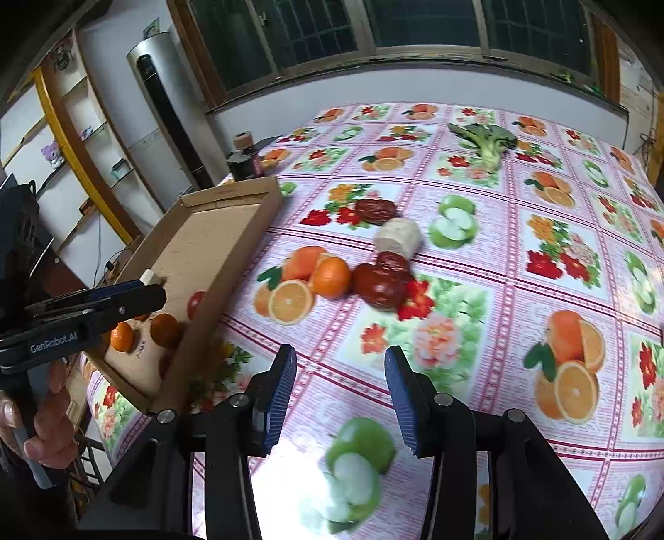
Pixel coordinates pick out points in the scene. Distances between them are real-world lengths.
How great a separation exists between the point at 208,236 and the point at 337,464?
320 millimetres

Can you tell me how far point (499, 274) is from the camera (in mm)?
186

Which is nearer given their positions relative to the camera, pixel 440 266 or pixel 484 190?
pixel 440 266

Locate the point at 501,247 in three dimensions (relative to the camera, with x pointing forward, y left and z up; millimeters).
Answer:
(201, -151, 35)

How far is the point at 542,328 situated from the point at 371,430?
14.7 cm

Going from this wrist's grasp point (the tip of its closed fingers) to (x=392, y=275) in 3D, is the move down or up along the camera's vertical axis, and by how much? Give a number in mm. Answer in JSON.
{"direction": "up", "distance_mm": 44}

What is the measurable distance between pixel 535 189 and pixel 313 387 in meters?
0.340

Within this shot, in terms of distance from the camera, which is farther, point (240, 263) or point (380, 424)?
point (240, 263)

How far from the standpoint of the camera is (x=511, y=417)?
6.3cm

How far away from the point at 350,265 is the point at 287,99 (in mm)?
1631

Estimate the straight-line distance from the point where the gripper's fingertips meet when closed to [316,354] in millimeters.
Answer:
60

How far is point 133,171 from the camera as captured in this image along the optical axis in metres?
1.325

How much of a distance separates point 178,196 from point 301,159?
79.44 inches

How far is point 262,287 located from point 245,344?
0.062 m

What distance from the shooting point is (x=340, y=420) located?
15.0cm

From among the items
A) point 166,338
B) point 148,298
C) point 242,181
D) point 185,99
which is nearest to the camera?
point 148,298

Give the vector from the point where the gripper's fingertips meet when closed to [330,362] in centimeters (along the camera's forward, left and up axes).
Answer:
(4.9, 0.7, -1.9)

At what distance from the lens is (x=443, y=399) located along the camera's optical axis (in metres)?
0.077

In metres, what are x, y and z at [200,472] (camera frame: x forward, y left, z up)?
(0.135, 0.106, -0.144)

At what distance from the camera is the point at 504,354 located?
147mm

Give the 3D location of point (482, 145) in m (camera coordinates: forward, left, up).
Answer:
(0.280, -0.204, 0.198)

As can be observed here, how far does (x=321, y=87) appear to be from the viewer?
115.6 cm

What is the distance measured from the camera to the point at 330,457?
0.136 m

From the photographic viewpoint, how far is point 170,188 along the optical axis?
68.37 inches

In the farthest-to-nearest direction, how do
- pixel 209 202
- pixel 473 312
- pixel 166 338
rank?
pixel 209 202, pixel 166 338, pixel 473 312

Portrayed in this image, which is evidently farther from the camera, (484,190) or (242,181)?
(242,181)

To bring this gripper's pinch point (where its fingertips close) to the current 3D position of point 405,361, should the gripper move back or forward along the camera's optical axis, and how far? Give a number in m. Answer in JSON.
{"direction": "back", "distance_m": 0.025}
